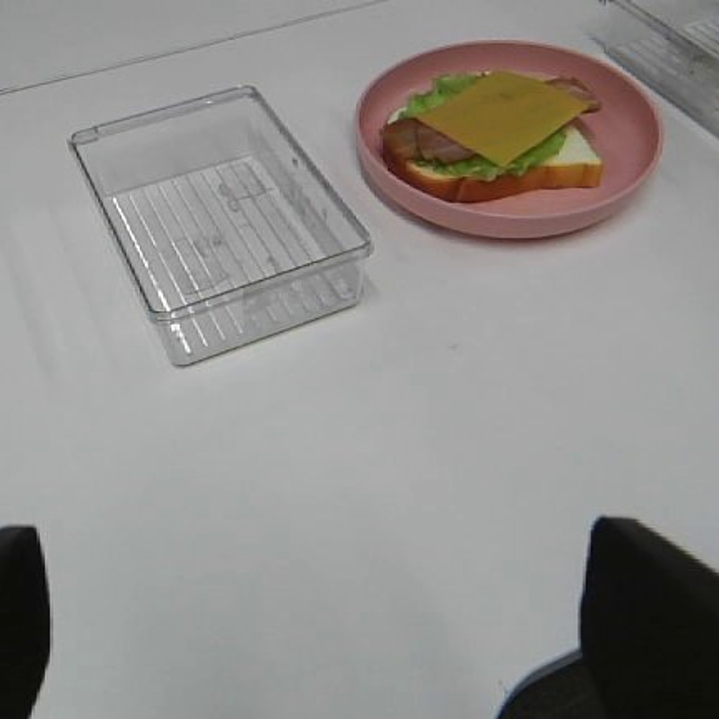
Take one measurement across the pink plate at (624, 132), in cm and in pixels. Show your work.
Real size: about 20.3 cm
Edges: (357, 139), (661, 139)
Size in pixels = 661 - 357 = 304 px
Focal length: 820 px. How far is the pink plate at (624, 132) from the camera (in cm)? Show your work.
Distance from the camera = focal length * real size / size in pixels = 820 * 20.3 / 304 = 54.8 cm
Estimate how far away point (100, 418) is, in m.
0.451
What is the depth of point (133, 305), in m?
0.508
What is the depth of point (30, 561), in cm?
11.3
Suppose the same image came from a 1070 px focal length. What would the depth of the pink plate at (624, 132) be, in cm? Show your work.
Distance from the camera = focal length * real size / size in pixels = 1070 * 20.3 / 304 = 71.5 cm
